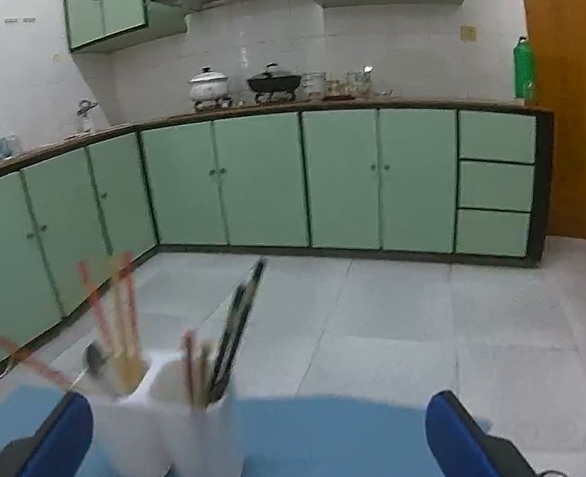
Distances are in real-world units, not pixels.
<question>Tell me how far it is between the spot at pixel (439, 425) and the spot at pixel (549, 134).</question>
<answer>192 centimetres</answer>
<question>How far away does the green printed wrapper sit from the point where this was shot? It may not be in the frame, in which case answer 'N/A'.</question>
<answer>N/A</answer>
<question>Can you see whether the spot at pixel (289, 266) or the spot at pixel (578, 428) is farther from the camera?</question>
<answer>The spot at pixel (289, 266)</answer>
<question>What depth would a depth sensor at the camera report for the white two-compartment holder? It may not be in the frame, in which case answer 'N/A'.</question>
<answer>32 centimetres</answer>
